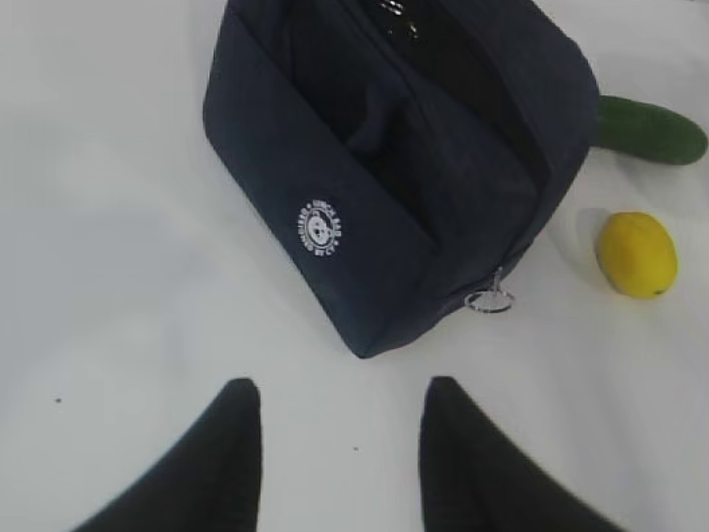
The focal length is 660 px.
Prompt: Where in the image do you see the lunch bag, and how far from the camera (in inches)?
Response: (398, 139), 12.0 inches

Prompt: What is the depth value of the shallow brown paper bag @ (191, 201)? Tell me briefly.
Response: I can't answer that: there isn't a shallow brown paper bag in the photo.

